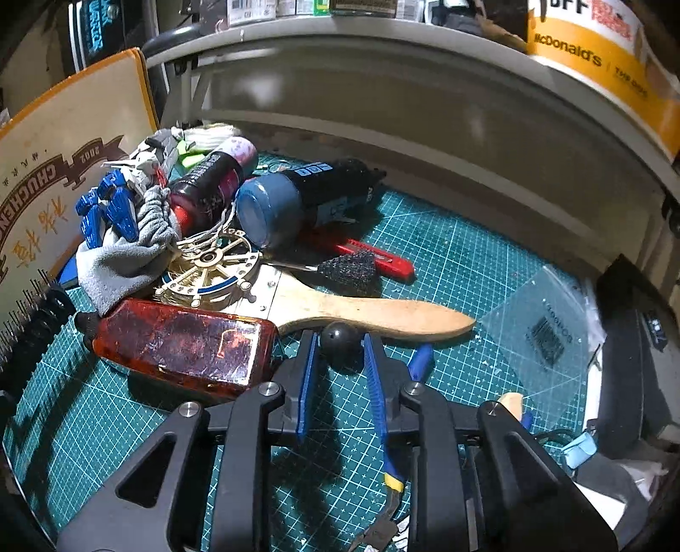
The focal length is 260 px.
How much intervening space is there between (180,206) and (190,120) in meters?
0.291

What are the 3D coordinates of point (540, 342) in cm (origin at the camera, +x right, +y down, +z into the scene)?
(13.2, 4.5, 12.9)

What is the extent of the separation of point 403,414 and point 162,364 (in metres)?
0.093

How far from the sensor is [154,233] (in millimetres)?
118

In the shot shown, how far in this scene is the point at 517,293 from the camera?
0.152m

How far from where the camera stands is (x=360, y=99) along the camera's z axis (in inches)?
9.31

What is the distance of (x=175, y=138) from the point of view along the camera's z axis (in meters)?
0.186

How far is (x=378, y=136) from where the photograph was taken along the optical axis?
0.240 metres

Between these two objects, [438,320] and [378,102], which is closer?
[438,320]

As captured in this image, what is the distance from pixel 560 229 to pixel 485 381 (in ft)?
0.605

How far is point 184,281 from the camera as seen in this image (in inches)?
4.95

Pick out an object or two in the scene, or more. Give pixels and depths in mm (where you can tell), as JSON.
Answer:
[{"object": "orange translucent bottle", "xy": [183, 344], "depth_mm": 90}, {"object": "clear bag", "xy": [540, 331]}, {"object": "wooden brush", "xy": [361, 309], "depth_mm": 132}, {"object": "small black ball", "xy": [341, 343], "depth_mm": 117}, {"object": "gold wheel", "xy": [208, 271], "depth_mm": 134}]

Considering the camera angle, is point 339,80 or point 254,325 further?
point 339,80

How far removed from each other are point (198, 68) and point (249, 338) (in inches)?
15.89

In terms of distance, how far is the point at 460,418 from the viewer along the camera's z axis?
67mm

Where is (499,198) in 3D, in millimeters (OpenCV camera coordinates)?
(152, -71, 205)

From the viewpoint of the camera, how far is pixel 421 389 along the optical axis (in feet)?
0.255

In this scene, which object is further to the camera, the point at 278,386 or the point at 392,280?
the point at 392,280
